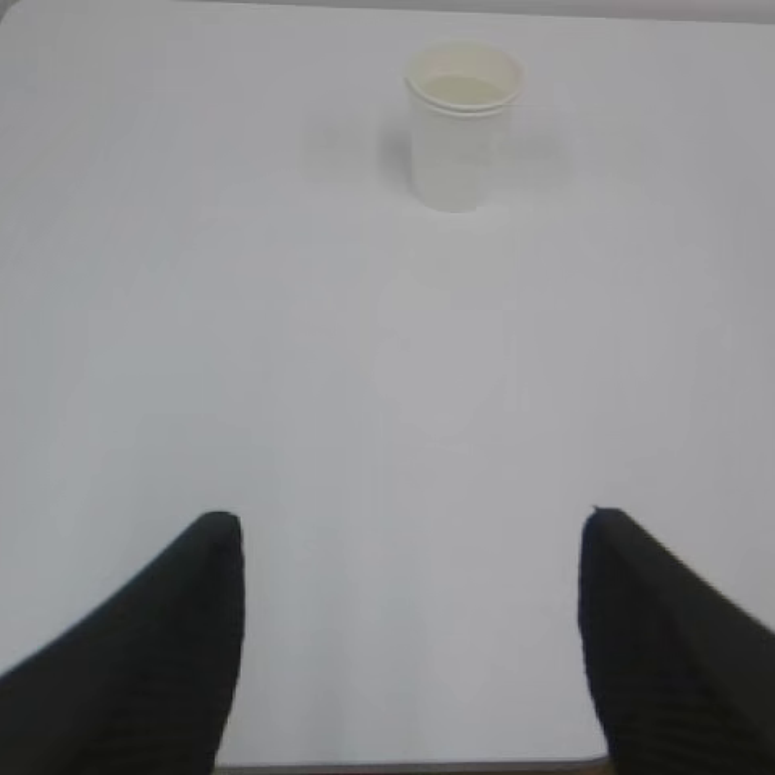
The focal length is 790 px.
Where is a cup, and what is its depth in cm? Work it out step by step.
Pixel: (460, 81)
Opposite edges: (425, 203), (474, 43)
Apparent size = √((474 − 425)² + (203 − 43)²) = 167 px
Actual size ≈ 10.4 cm
Distance from the camera = focal length × actual size / apparent size = 790 × 10.4 / 167 = 49.2 cm
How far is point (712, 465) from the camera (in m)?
0.414
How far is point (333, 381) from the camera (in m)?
0.441
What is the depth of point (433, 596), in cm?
36.4
